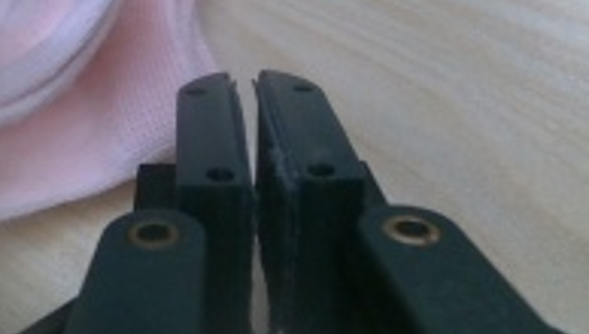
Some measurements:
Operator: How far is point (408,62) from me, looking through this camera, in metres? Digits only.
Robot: 0.141
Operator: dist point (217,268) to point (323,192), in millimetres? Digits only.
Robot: 14
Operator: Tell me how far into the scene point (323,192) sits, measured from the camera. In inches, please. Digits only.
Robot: 2.8
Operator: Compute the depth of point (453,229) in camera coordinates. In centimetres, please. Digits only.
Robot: 7.1
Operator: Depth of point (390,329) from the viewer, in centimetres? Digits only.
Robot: 6.2
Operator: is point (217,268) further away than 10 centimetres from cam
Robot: No
